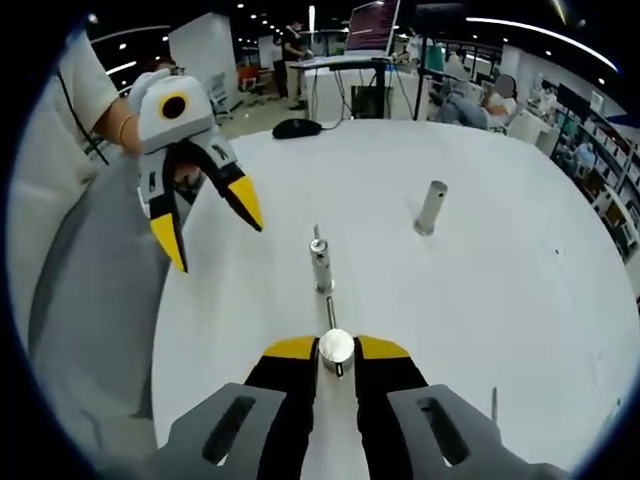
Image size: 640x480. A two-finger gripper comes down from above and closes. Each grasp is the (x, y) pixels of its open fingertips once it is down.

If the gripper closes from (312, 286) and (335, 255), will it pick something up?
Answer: Yes

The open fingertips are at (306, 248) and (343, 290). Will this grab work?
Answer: Yes

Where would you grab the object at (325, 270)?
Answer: [[300, 272], [343, 266]]

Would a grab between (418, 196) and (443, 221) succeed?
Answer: Yes

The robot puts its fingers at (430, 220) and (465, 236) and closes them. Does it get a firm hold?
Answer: No

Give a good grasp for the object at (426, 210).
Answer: [[415, 201], [448, 215]]

